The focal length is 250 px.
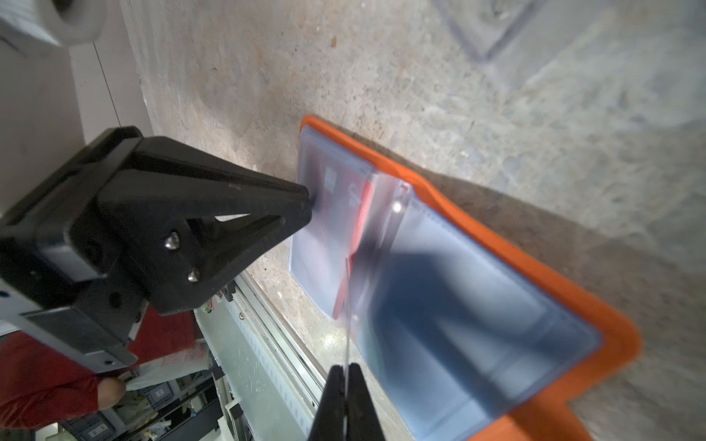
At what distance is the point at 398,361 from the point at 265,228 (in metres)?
0.09

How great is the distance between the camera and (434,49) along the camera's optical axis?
0.08 metres

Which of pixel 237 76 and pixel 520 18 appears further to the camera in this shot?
pixel 237 76

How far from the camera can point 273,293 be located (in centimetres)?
25.2

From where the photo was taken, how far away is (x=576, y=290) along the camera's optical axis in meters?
0.07

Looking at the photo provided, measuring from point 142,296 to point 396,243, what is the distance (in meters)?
0.12

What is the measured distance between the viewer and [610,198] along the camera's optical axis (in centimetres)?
6.2

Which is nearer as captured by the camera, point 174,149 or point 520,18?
point 520,18

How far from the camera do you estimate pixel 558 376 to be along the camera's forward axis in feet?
0.25

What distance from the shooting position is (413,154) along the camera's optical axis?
9.7cm

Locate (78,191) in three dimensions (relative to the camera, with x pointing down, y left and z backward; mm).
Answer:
(-17, 100, -94)

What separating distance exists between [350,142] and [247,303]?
0.897ft

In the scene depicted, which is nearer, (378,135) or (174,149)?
(378,135)

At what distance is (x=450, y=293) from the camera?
0.09m

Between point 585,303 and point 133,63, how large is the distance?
664 mm

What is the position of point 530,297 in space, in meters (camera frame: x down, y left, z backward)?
(0.017, -0.057, -0.074)

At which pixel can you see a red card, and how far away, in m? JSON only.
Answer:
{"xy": [361, 214], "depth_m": 0.118}

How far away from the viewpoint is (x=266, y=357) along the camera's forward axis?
31.6 centimetres
